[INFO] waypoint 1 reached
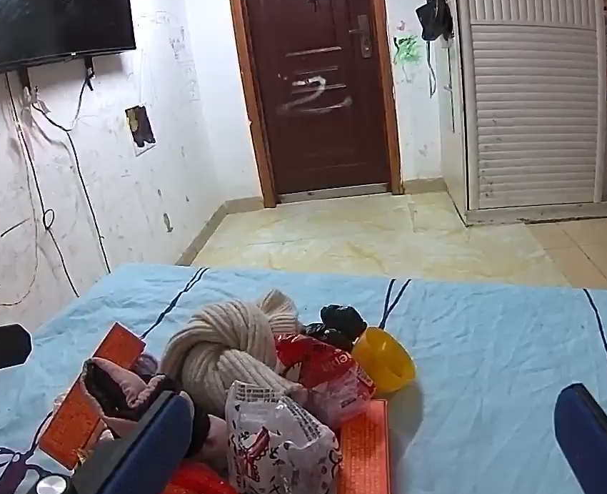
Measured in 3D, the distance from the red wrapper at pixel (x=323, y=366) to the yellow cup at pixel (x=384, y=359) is 0.06 meters.
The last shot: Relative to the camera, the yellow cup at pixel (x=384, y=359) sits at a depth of 0.26 meters.
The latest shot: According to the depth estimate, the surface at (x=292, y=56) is 2.52 meters from the camera.
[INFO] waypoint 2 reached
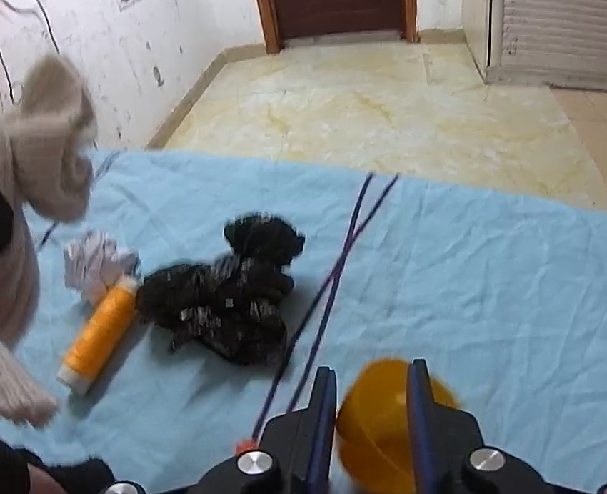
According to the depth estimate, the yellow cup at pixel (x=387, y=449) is 0.11 meters from the camera.
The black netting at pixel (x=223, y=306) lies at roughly 0.17 meters from the camera.
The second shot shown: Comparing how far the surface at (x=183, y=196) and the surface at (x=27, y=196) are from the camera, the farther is the surface at (x=183, y=196).
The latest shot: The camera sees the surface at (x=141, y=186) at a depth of 0.27 meters.
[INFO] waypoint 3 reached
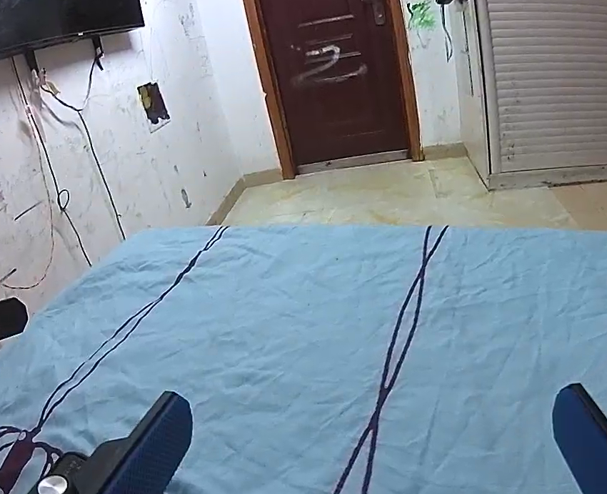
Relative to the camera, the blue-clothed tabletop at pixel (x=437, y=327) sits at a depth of 0.24 meters.
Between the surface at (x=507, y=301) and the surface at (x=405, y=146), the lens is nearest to the surface at (x=507, y=301).
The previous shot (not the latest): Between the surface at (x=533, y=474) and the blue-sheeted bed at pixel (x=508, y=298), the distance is 0.11 meters.
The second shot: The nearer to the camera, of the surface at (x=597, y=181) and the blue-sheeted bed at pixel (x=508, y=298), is the blue-sheeted bed at pixel (x=508, y=298).
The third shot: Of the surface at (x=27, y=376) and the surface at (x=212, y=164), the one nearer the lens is the surface at (x=27, y=376).
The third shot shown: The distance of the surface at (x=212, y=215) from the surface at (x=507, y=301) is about 2.28 meters.
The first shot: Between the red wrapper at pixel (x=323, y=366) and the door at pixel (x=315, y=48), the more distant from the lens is the door.
